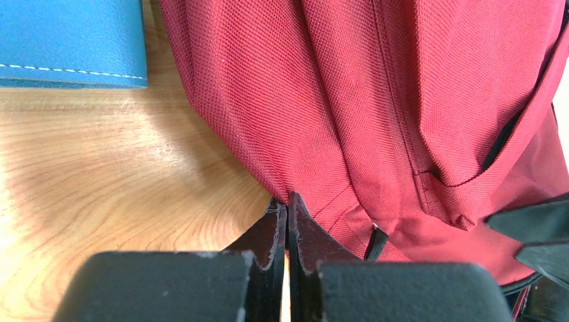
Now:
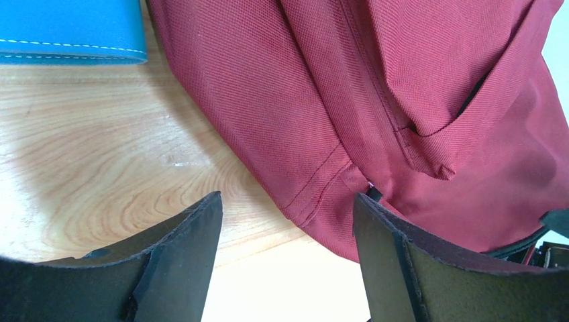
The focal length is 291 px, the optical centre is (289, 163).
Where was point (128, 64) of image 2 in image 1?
[123, 89]
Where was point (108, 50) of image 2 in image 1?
[99, 76]
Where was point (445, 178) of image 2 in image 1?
[464, 228]
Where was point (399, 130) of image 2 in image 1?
[419, 174]
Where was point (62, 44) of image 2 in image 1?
[36, 68]
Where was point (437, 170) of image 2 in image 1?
[455, 219]
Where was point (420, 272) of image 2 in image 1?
on the gripper
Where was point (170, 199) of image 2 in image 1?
[161, 246]
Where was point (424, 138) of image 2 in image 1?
[449, 188]
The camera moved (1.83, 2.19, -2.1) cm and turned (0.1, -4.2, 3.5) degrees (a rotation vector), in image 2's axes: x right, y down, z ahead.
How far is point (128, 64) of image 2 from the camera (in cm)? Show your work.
Same point in image 1: (123, 89)
Lens distortion: small
With the camera's turn undone = (123, 89) rotated by (-0.1, 4.2, -3.5) degrees = (146, 102)
Shift in y = 102 - 64 = 38 px
Pixels from centre = 102 - 163 = -61 px
Depth = (focal length * move down - pixels from centre * move ahead) / shift = (291 * 2.19 - (-61) * (-2.1)) / 38 = (637.29 - 128.1) / 38 = 509.19 / 38 = 13.4 cm
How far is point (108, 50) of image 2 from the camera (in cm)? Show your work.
Same point in image 1: (99, 76)
Lens distortion: small
With the camera's turn undone = (99, 76) rotated by (-0.1, 4.2, -3.5) degrees = (124, 91)
Shift in y = 91 - 50 = 41 px
Pixels from centre = 91 - 163 = -72 px
Depth = (focal length * move down - pixels from centre * move ahead) / shift = (291 * 2.19 - (-72) * (-2.1)) / 41 = (637.29 - 151.2) / 41 = 486.09 / 41 = 11.9 cm
